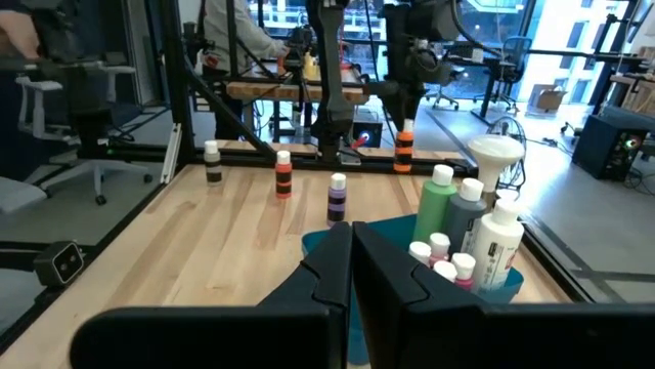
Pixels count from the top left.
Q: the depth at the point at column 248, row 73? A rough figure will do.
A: 1.8 metres
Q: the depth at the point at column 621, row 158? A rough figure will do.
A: 2.7 metres
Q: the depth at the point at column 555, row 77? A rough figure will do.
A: 4.3 metres
